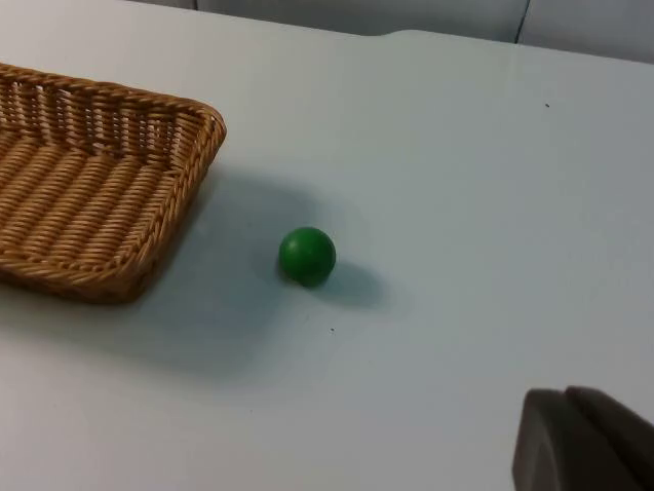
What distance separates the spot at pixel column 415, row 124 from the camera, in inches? Approximately 25.4 inches.
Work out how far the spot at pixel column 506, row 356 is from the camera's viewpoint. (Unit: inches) Looks like 18.2 inches.
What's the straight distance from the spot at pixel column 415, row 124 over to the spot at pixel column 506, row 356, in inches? roughly 11.0 inches
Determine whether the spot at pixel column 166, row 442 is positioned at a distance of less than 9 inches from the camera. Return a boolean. false
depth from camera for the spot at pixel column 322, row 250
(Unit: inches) About 18.8 inches from the camera.
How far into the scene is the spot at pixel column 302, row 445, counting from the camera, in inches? Estimated at 16.0 inches.
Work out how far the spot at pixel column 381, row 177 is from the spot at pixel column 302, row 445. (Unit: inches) Estimated: 10.8 inches.
